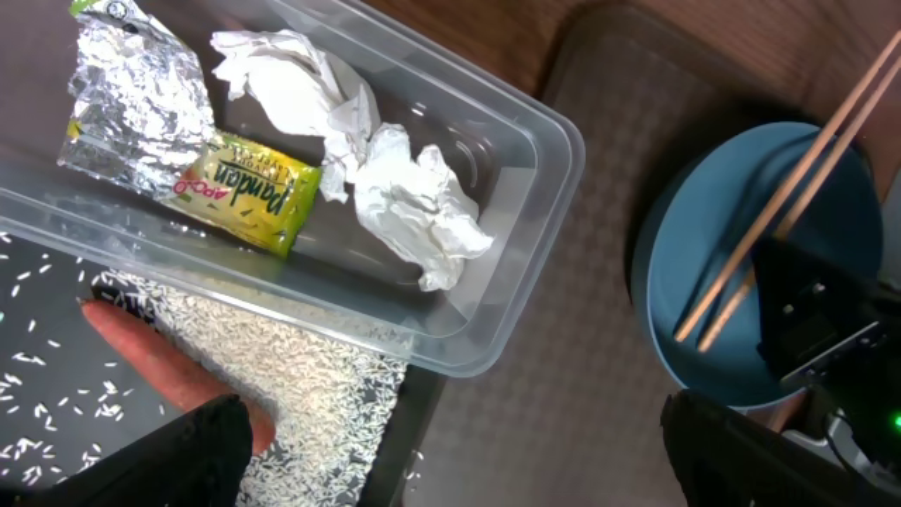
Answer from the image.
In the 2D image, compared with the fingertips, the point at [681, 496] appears lower.
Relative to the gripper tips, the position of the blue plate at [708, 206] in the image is higher.
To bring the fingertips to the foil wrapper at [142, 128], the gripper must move 164 millimetres to the left, 26 millimetres up and 173 millimetres forward.
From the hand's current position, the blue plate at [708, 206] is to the right.
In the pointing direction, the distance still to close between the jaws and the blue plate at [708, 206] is 255 millimetres.
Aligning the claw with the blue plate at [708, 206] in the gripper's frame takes 193 millimetres to the right and 47 millimetres down.
